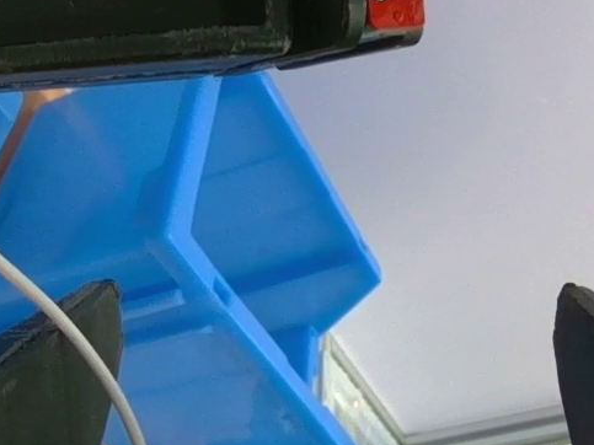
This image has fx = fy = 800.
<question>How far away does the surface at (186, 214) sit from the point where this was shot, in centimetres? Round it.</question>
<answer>Roughly 28 centimetres.</answer>
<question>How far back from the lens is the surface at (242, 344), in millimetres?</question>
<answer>Maybe 299 millimetres.</answer>
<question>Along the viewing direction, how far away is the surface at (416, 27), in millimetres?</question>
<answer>That's 97 millimetres.</answer>
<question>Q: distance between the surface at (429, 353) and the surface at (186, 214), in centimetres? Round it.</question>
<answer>About 49 centimetres apart.</answer>
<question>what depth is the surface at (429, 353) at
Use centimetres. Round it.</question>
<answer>I'd estimate 72 centimetres.</answer>
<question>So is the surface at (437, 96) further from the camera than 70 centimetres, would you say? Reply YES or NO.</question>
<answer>NO.</answer>
